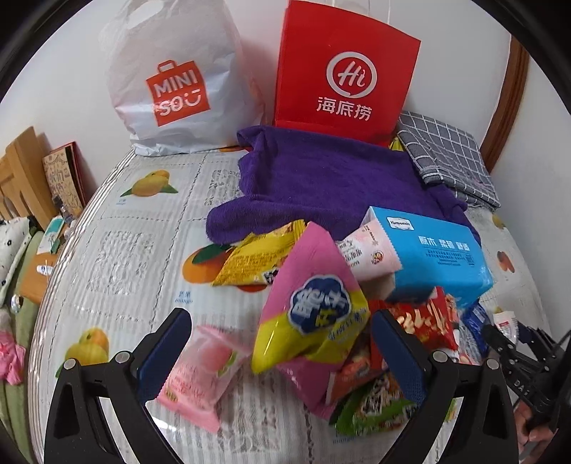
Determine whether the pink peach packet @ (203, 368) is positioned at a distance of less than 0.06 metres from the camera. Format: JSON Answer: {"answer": false}
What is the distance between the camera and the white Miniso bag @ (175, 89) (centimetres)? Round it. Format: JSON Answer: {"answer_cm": 23}
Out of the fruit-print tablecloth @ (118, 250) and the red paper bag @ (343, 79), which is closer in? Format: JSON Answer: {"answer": "fruit-print tablecloth"}
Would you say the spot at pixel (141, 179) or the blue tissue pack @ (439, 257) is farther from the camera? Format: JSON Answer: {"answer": "spot at pixel (141, 179)"}
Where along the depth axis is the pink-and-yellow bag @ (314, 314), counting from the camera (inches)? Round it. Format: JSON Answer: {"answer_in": 4}
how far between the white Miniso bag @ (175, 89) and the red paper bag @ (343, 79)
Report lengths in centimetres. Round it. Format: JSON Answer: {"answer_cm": 25}
